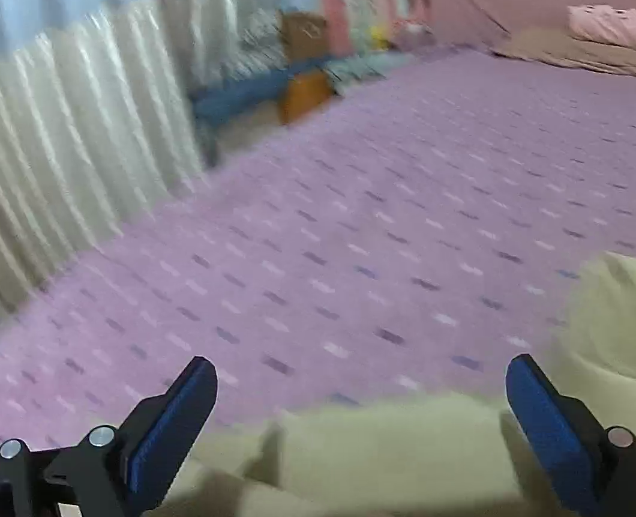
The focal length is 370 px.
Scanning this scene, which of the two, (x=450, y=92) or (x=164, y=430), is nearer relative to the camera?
(x=164, y=430)

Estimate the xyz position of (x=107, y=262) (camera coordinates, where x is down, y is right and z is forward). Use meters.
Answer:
(0.003, -0.221, 0.346)

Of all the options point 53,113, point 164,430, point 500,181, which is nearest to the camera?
point 164,430

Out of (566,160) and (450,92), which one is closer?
(566,160)

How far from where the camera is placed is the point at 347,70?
1.46 metres

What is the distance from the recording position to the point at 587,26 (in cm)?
79.2

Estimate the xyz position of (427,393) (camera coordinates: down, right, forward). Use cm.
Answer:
(6.3, 5.1, 16.2)

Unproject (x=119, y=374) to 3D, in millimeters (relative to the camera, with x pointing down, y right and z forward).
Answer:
(75, -134, 214)

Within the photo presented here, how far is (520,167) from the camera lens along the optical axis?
320 mm

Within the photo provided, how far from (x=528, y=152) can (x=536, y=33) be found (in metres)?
0.99

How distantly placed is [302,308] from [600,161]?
342 mm

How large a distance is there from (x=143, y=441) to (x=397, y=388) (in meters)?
0.13

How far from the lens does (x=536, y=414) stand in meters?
0.08

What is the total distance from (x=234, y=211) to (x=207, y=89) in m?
1.50

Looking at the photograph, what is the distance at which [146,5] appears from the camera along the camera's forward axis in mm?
976

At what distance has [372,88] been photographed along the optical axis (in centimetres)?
71.6

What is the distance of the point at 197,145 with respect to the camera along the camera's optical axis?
51.69 inches

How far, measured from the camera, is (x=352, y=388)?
6.85 inches

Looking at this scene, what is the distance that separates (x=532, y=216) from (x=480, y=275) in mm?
85

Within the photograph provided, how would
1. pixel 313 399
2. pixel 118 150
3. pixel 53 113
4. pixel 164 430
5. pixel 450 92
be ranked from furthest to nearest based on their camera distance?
1. pixel 118 150
2. pixel 53 113
3. pixel 450 92
4. pixel 313 399
5. pixel 164 430

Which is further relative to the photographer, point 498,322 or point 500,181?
point 500,181

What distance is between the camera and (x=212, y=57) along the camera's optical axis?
152.8 cm

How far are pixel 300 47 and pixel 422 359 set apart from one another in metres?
1.78
